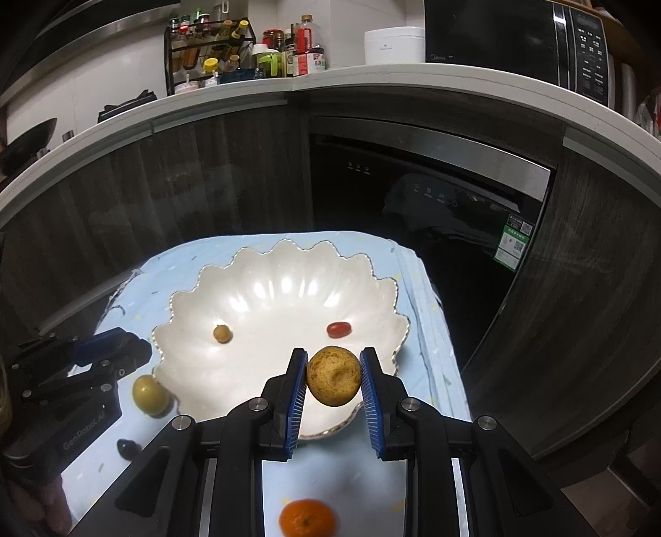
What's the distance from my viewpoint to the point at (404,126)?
40.9 cm

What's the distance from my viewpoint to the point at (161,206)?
54.1 cm

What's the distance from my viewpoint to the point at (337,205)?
68.6 cm

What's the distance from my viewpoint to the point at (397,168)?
47.1 cm

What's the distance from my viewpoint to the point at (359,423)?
22.5 cm

